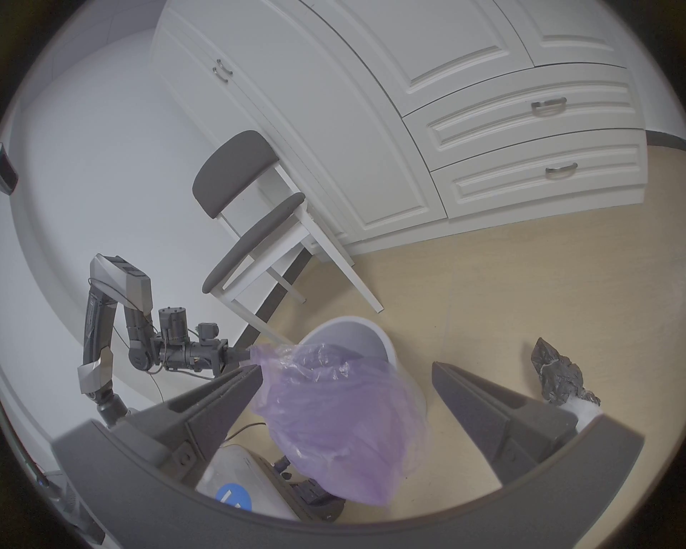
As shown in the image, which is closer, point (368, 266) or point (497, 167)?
point (497, 167)

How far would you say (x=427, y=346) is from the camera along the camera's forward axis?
42.6cm

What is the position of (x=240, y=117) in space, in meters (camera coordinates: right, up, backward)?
(-0.426, 0.662, -0.557)

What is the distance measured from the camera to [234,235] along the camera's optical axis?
0.749 m

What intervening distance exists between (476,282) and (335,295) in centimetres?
57.7

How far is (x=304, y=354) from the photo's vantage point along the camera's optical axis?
1.078 ft

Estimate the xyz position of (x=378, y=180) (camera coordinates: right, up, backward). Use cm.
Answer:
(12.7, 33.4, -60.0)

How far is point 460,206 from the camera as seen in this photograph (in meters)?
0.530

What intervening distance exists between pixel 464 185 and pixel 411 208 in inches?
8.07

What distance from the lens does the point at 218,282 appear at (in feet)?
1.429

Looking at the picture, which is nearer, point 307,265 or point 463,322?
point 463,322

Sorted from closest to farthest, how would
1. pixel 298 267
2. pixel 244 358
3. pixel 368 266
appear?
pixel 244 358 < pixel 368 266 < pixel 298 267

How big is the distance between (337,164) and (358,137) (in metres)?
0.134

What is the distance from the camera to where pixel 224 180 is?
2.031ft

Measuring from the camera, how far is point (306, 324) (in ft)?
2.719

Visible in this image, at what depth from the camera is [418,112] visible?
374 mm

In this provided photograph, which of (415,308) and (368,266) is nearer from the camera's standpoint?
(415,308)

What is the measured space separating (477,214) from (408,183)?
0.873 feet

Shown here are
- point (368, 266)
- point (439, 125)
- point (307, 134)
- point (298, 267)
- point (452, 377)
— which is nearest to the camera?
point (452, 377)

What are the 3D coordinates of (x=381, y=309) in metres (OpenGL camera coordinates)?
(0.132, -0.113, -0.605)

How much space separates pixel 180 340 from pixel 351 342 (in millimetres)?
338

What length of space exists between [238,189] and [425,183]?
2.305 ft

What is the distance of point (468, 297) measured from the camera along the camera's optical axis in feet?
1.448
